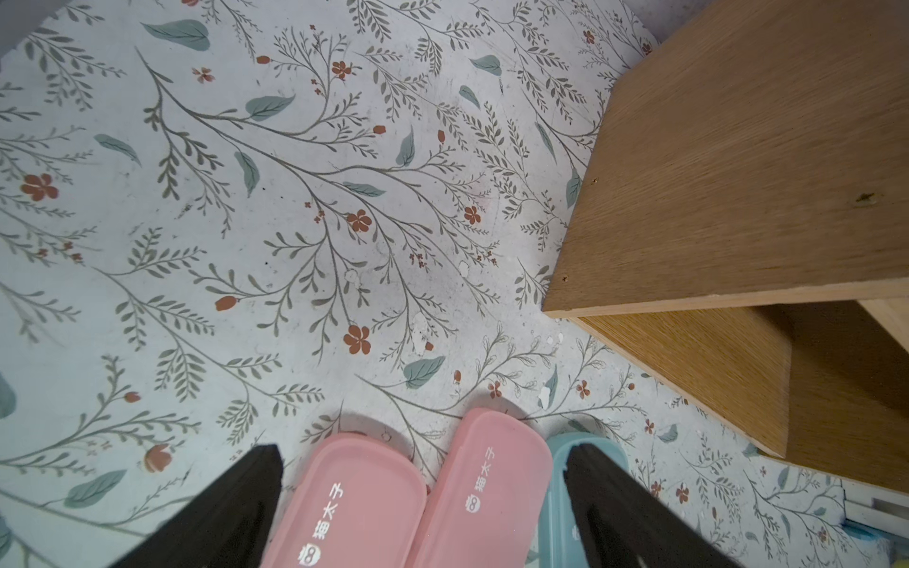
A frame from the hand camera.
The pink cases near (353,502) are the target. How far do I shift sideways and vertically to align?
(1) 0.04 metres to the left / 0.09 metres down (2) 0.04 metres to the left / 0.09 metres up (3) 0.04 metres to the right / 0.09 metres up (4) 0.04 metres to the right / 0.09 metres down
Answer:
1
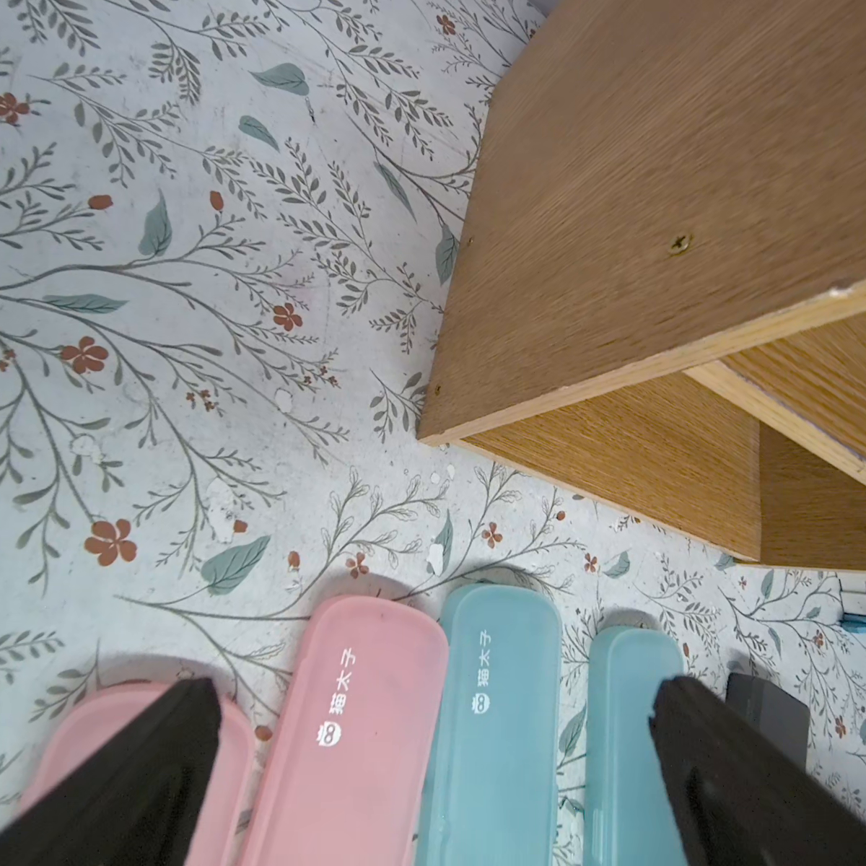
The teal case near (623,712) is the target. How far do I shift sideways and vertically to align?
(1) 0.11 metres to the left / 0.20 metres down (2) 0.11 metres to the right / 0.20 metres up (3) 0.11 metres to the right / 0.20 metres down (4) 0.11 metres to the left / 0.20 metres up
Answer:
3
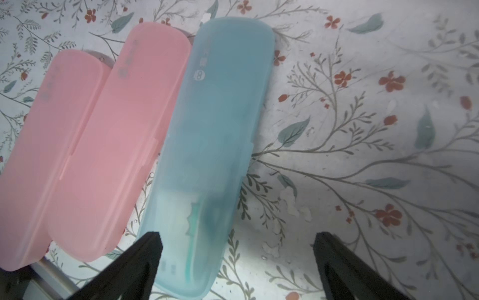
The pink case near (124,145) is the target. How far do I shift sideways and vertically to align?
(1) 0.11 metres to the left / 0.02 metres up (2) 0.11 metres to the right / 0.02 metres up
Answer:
1
